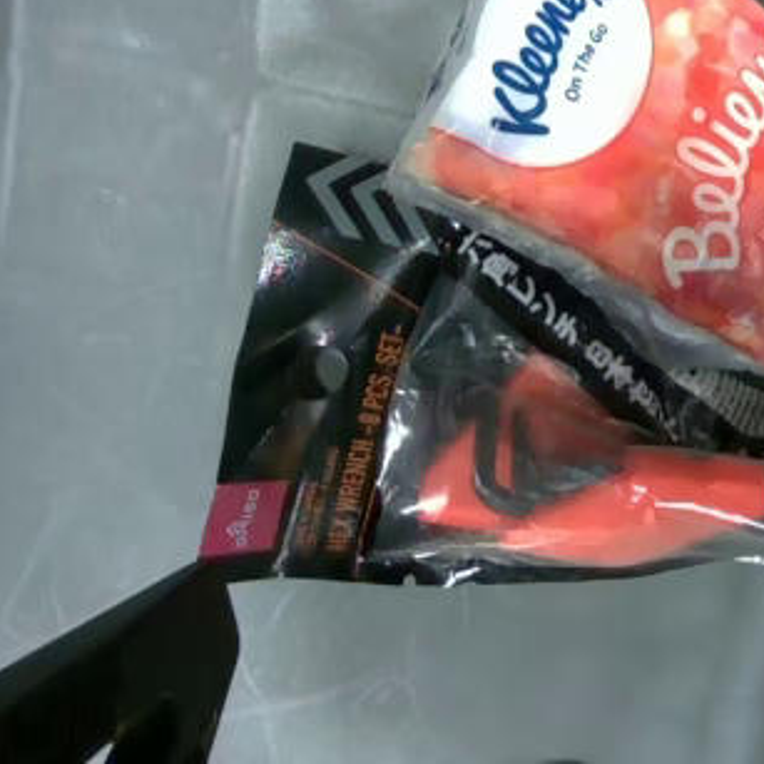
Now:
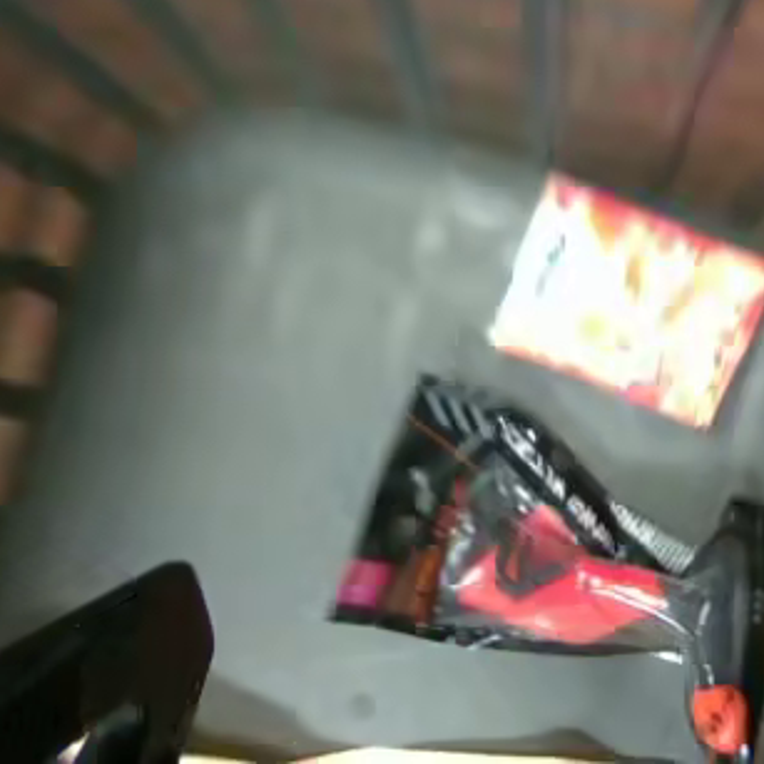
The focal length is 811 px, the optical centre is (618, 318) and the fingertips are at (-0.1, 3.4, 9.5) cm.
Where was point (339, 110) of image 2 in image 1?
out of view
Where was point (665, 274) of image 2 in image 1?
[759, 96]
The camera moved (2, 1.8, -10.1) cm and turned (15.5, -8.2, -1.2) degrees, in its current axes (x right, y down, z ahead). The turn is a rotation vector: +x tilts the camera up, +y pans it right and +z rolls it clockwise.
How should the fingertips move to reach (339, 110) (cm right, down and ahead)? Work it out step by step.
Match in image 1: out of view, so can't triangulate
Estimated depth ≈ 23.7 cm
Right of the camera = (x − centre x) × depth ÷ focal length = (339 − 618) × 23.7 ÷ 811 = -8.2 cm
Down from the camera = (y − centre y) × depth ÷ focal length = (110 − 318) × 23.7 ÷ 811 = -6.1 cm
Offset = (right, down, depth) − fingertips = (-8.2, -6.1, 23.7) − (-0.1, 3.4, 9.5) = (-8.1, -9.5, 14.2) cm
Between the fingers? no
